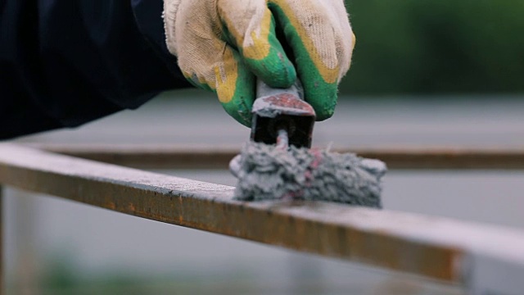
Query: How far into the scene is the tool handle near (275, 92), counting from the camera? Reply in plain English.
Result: The tool handle near (275, 92) appears at a camera distance of 929 millimetres.
